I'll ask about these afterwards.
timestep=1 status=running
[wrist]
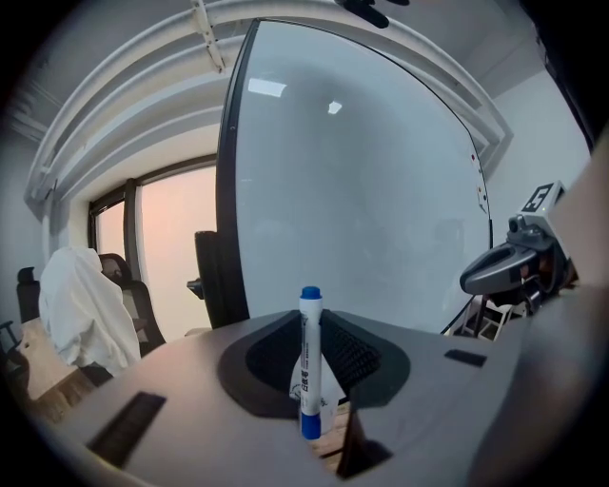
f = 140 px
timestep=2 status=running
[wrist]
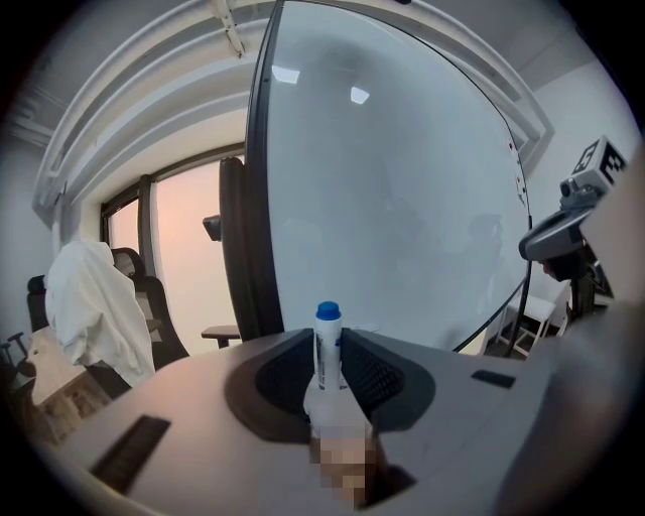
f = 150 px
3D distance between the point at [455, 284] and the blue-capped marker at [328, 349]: 234 mm
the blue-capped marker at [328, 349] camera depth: 96 mm
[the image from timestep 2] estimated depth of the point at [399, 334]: 177 mm
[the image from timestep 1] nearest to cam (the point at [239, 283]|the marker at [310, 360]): The marker at [310, 360]
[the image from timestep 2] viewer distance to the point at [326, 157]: 134 mm
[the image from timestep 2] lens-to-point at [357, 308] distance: 156 mm
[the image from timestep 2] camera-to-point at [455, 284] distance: 202 mm
